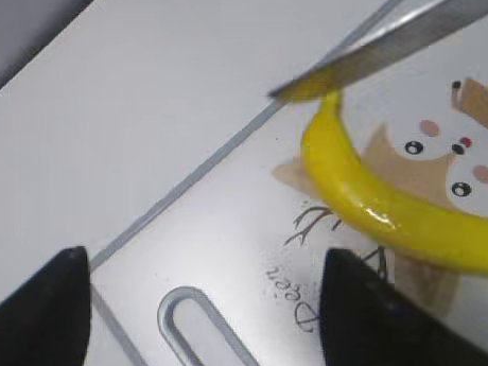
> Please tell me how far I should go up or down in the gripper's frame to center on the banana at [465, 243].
down by 84 millimeters
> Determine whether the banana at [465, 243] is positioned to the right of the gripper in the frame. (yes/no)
yes
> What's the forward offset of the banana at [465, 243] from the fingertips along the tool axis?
162 millimeters
